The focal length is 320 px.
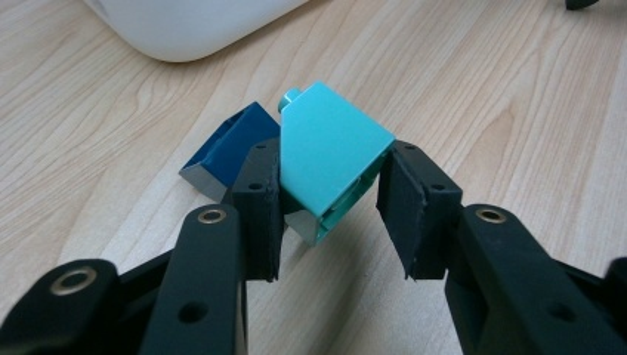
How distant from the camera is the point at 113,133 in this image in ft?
0.488

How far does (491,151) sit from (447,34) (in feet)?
0.268

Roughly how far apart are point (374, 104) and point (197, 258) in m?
0.121

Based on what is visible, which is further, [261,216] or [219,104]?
[219,104]

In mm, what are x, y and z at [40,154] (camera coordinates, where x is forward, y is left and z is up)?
(143, 122, 10)

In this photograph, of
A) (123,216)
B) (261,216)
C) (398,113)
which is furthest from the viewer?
(398,113)

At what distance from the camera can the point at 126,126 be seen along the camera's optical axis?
0.495 feet

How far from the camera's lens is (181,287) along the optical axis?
53 millimetres

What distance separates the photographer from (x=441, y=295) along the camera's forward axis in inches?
4.38

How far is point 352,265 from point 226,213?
0.060m

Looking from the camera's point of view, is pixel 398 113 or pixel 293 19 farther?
pixel 293 19

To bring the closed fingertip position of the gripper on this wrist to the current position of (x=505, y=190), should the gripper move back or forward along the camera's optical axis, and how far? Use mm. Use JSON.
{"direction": "forward", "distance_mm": 19}

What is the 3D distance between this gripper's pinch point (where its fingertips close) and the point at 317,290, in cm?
3.5

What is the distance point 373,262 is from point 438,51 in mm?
125

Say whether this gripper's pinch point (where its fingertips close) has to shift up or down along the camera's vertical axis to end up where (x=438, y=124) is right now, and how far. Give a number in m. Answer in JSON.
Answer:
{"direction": "up", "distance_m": 0.031}

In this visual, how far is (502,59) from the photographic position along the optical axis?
17.2cm

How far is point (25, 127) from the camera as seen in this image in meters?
0.151

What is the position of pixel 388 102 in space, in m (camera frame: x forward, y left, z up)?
(0.157, -0.037, 0.036)

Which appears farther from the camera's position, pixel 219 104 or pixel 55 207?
pixel 219 104

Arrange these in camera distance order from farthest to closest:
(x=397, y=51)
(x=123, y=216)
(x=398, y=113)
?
1. (x=397, y=51)
2. (x=398, y=113)
3. (x=123, y=216)

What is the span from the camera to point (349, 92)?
0.526 ft

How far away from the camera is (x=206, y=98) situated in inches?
6.28

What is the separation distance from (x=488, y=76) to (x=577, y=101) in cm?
4.3

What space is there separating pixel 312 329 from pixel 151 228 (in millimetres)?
72

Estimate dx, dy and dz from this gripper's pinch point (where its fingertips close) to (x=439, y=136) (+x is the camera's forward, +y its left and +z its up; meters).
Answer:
(0.033, -0.048, 0.025)

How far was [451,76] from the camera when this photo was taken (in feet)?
0.543

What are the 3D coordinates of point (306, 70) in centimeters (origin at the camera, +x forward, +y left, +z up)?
(16.9, 0.3, 5.6)
